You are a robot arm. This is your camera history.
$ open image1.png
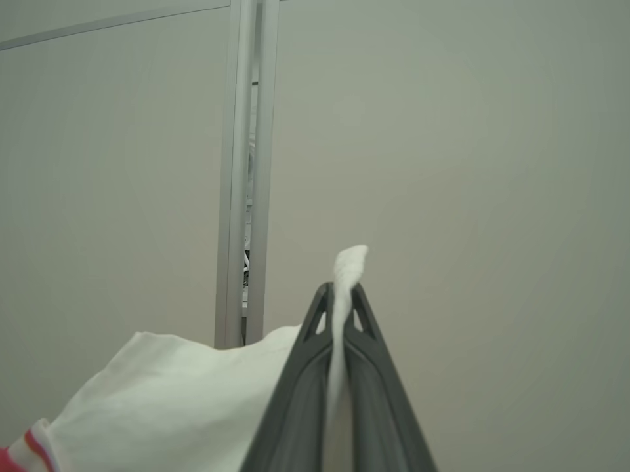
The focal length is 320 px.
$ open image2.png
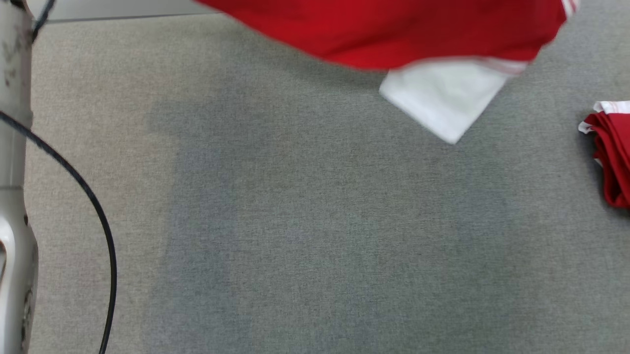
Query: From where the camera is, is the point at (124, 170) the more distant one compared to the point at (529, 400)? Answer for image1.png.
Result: yes
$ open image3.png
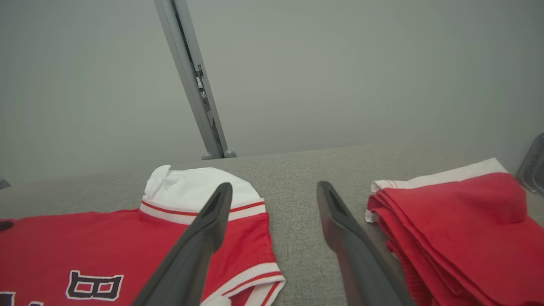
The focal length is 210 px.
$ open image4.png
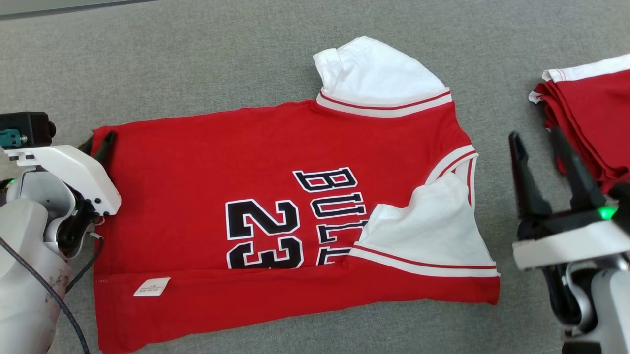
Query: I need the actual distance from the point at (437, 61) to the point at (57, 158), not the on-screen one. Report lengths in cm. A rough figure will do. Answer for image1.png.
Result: 63 cm
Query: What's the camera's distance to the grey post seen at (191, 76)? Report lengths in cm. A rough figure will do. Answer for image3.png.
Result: 58 cm
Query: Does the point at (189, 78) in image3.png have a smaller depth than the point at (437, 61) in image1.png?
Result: no
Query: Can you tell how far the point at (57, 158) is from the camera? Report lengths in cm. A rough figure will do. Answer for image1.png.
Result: 58 cm
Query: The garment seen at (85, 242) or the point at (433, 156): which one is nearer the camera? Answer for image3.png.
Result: the garment seen at (85, 242)
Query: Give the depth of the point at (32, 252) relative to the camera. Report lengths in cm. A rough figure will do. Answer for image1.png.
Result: 58 cm
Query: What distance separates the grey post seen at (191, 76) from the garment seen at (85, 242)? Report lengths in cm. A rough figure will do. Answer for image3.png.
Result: 48 cm
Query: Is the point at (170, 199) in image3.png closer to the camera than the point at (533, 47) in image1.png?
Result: yes
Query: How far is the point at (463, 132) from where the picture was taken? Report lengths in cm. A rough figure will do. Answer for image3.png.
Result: 59 cm
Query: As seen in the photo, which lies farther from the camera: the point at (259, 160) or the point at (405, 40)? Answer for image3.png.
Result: the point at (405, 40)
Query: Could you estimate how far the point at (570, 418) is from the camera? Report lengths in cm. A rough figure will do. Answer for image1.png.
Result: 34 cm
